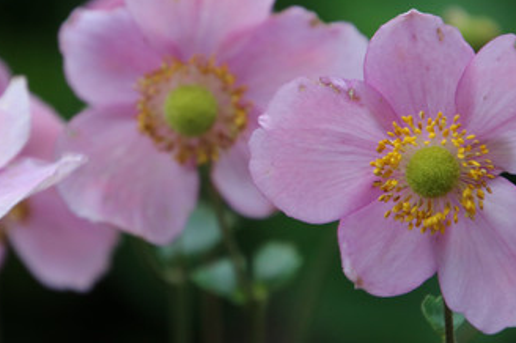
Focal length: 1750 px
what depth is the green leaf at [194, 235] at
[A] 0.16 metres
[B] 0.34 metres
B
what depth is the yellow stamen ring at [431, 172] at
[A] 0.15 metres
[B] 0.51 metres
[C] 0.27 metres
C
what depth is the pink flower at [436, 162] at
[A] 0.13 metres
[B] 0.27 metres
B
